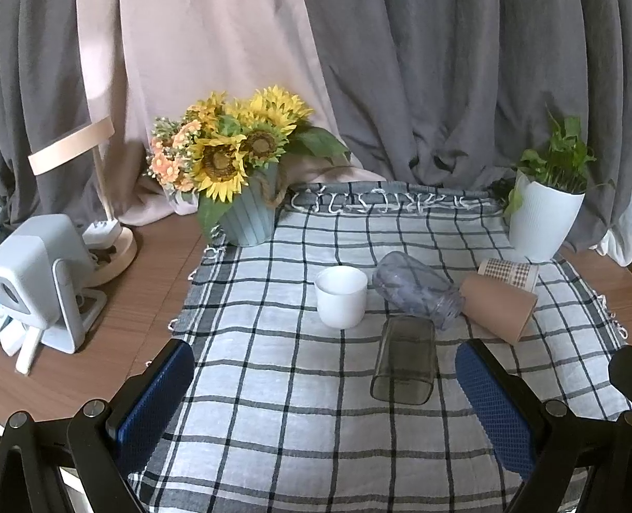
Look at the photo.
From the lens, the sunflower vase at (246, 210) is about 526 mm away.
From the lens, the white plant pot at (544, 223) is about 448 mm away.
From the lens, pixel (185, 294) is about 496 mm away.
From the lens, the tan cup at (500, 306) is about 358 mm away.
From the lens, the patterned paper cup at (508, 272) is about 403 mm away.
